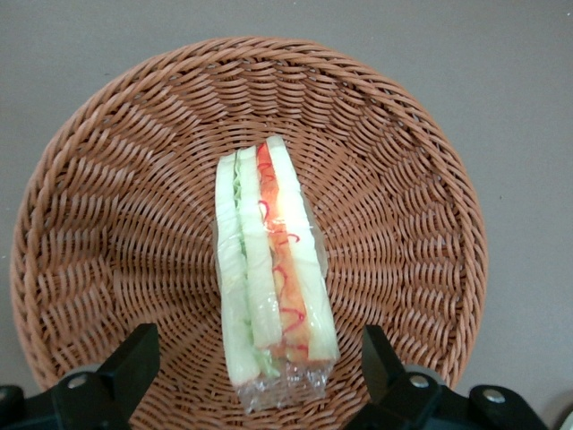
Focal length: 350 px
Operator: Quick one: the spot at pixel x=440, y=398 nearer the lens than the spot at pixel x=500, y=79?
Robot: yes
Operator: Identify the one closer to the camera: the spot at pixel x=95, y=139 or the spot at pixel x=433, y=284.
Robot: spot at pixel x=95, y=139
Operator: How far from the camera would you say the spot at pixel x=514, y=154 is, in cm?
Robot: 28.7
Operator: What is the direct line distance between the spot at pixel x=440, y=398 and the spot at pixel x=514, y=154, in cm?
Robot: 25.9
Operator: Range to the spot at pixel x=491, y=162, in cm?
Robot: 28.5
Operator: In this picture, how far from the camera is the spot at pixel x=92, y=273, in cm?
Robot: 24.2
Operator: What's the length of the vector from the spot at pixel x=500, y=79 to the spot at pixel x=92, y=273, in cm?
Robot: 34.9
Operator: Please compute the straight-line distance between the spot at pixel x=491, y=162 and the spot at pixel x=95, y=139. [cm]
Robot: 29.5
